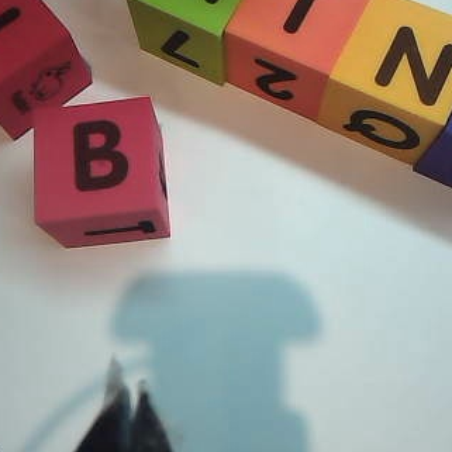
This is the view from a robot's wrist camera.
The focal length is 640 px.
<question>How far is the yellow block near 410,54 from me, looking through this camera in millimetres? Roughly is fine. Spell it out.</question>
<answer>two hundred seventy-two millimetres</answer>
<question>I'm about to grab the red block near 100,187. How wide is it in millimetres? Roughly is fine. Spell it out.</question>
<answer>fifty-four millimetres</answer>
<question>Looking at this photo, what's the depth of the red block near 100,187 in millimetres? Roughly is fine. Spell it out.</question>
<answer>two hundred sixty-one millimetres</answer>
